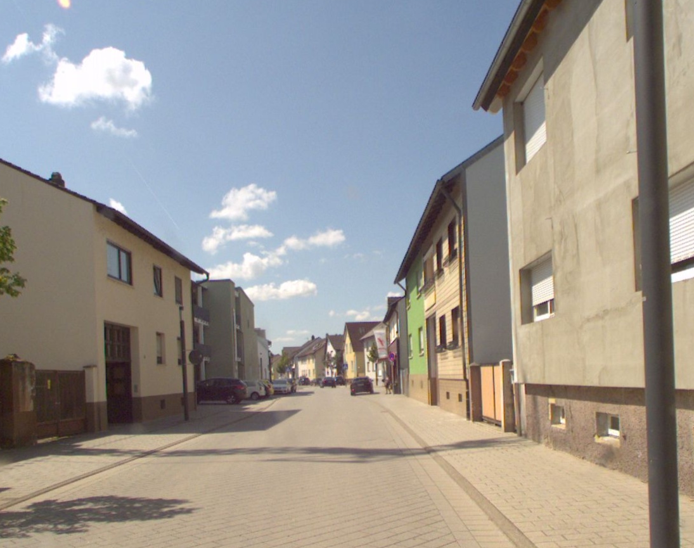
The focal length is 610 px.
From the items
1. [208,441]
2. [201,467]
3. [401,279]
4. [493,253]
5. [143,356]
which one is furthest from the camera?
[401,279]

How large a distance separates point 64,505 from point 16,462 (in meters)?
5.02

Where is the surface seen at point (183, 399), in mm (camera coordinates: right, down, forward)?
(-7903, 5924, 28641)

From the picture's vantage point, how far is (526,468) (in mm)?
8630

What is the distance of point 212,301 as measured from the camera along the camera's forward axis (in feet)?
178

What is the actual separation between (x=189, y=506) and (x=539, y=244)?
7.44 m

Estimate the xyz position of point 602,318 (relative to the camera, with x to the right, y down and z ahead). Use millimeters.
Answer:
(3385, 623, 8338)

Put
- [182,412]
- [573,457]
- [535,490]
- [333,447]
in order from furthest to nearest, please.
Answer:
[182,412]
[333,447]
[573,457]
[535,490]

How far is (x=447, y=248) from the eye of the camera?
21.8m

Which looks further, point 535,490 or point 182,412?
point 182,412

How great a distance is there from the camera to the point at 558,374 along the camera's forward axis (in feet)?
32.9

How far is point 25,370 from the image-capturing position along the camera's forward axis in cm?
1510

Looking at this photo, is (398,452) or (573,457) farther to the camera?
(398,452)

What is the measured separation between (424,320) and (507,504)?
22550mm

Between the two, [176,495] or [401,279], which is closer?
[176,495]

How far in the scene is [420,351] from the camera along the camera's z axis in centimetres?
3165

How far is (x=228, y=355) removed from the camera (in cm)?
5342

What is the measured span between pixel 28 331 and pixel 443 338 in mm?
14779

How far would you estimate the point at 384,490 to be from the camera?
24.8ft

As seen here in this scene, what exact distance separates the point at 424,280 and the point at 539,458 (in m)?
19.1

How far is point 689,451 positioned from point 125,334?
66.6ft

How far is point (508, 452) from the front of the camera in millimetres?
10505

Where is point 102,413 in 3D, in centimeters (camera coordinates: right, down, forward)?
(-796, 444, 1922)
